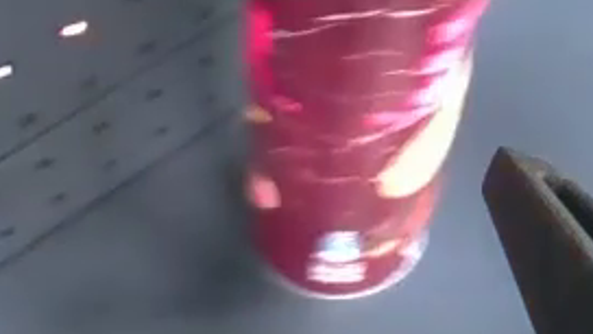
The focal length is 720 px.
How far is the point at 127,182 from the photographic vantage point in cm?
29.9

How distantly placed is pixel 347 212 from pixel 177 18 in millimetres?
94

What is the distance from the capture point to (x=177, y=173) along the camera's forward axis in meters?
0.304

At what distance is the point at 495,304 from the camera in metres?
0.277

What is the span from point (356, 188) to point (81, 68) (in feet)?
0.335

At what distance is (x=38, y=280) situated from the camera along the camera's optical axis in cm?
26.9

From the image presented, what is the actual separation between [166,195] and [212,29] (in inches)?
2.73

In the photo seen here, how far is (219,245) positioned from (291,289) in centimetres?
3.3

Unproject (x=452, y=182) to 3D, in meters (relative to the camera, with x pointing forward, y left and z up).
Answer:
(0.310, -0.060, -0.007)

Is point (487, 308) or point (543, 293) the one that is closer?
point (543, 293)

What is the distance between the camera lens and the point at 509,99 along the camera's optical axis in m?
0.339

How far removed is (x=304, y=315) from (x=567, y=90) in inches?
6.26

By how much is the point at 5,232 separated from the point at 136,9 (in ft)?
0.319

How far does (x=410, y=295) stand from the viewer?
0.910ft

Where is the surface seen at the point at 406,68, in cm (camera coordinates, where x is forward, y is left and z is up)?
(19.1, -2.6, 2.4)

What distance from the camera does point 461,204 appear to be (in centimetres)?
30.4

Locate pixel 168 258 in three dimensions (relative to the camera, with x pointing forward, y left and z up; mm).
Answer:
(279, 50, -36)

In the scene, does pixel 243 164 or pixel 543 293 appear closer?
pixel 543 293

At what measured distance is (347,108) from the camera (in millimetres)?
201

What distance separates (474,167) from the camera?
0.316m
